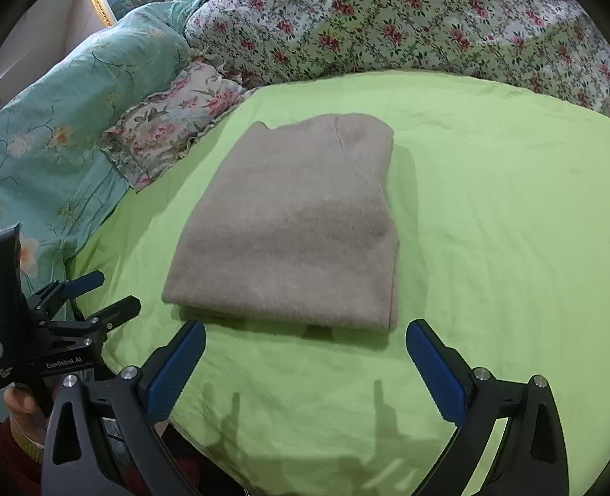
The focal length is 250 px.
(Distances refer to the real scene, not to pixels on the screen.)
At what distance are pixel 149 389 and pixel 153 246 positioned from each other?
35.9 cm

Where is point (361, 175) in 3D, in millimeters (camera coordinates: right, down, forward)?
(51, -66, 215)

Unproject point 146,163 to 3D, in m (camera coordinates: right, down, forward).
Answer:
(-0.408, -0.219, 0.514)

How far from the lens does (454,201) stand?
22.6 cm

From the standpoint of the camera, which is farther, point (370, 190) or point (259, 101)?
point (259, 101)

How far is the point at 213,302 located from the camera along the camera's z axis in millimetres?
205

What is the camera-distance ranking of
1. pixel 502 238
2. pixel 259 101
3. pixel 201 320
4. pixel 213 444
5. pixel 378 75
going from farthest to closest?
pixel 259 101 > pixel 378 75 > pixel 201 320 > pixel 502 238 > pixel 213 444

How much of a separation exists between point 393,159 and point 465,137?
12.1cm

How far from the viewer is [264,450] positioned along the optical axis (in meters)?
0.146

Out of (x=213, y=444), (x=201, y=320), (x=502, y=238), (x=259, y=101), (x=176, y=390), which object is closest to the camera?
(x=176, y=390)

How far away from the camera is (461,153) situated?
25.6 centimetres

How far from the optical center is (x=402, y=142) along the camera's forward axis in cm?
29.9

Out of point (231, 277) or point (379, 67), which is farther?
point (379, 67)

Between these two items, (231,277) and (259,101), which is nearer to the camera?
(231,277)

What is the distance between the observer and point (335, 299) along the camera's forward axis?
0.175m

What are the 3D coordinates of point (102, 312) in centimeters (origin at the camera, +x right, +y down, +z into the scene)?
(-15.6, 4.9, 13.8)

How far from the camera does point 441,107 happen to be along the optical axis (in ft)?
1.015

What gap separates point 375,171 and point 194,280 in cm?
19.9

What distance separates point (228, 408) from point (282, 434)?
53 millimetres

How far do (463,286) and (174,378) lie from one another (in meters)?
0.210

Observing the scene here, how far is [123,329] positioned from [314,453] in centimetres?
30.1

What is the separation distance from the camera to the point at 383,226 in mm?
184

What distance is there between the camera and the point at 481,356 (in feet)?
0.447
